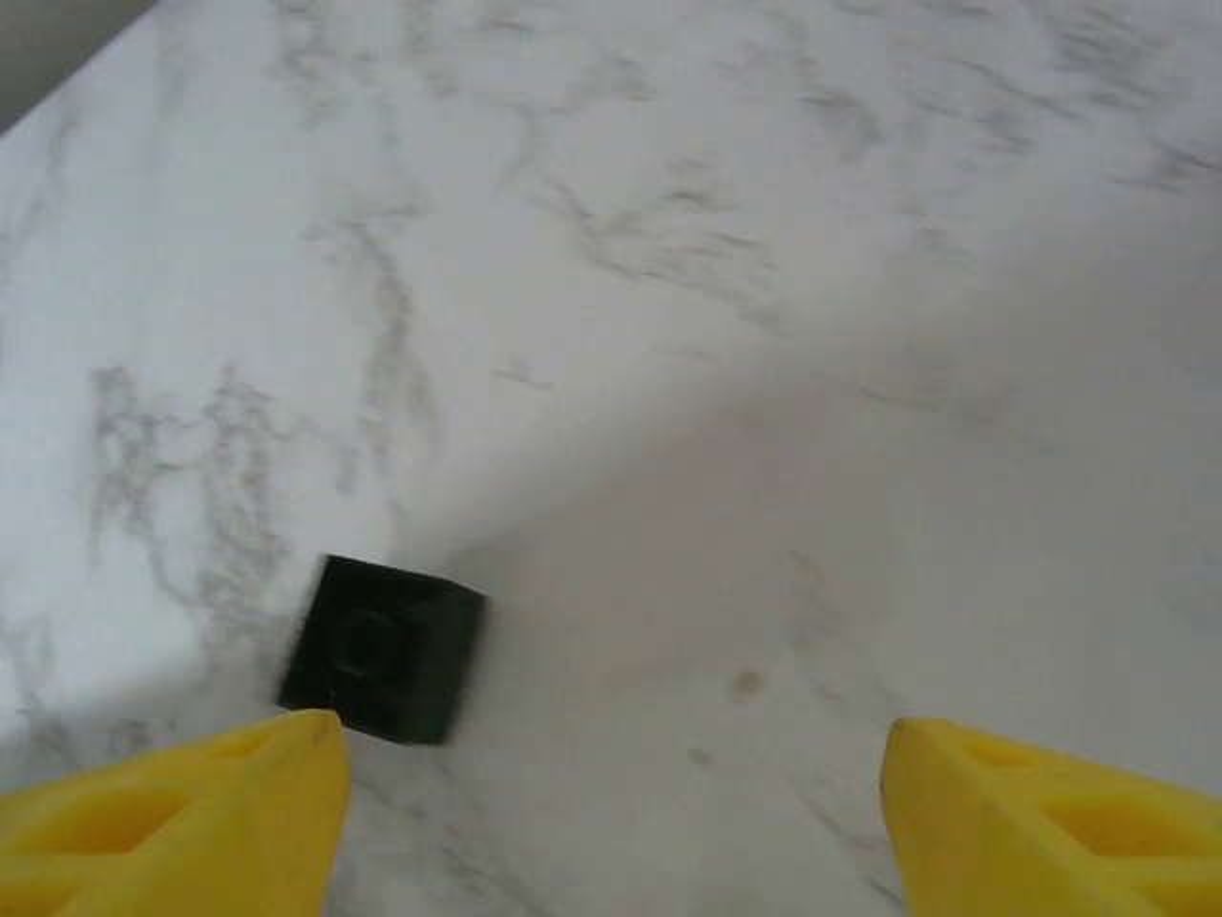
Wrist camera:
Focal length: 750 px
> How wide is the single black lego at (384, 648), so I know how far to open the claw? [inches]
It's about 1.4 inches across.
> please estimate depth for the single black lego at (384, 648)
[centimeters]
I'd estimate 14.6 centimeters.
